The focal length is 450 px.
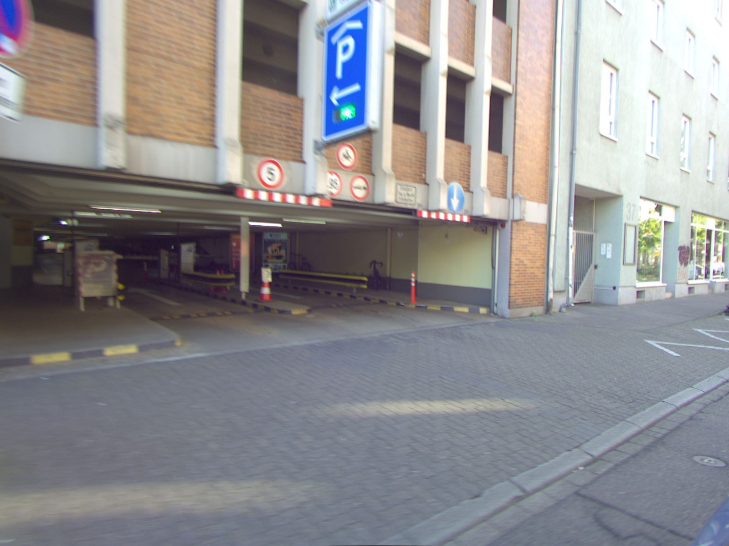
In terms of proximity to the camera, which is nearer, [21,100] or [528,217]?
[21,100]

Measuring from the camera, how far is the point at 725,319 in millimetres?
11081

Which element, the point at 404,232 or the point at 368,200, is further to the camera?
the point at 404,232

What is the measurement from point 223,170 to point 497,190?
614 centimetres

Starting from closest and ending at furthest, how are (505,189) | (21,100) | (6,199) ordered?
(21,100)
(505,189)
(6,199)

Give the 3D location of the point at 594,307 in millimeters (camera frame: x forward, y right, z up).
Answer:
(11796, 6117, -883)

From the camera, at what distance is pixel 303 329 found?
7421 millimetres

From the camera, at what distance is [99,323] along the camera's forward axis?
7.03m

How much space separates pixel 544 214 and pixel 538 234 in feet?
1.68

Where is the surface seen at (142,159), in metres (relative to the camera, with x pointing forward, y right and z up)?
(5.38, -2.59, 1.29)

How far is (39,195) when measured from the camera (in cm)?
913

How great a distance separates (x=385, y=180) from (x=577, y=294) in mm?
8390

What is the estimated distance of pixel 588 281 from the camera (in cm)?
1333

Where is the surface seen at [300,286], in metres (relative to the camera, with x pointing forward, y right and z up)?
(15.39, -2.17, -0.43)

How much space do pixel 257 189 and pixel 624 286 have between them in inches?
463

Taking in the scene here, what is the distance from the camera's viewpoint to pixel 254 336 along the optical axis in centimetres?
683

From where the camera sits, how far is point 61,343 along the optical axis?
558 centimetres

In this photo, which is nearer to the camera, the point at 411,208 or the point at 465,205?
the point at 411,208

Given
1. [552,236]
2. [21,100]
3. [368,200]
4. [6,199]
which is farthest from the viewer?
[6,199]

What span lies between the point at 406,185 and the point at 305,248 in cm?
1238

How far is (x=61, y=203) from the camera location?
1068 cm

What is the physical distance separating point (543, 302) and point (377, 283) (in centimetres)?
539

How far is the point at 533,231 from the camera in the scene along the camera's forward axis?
10.4 meters
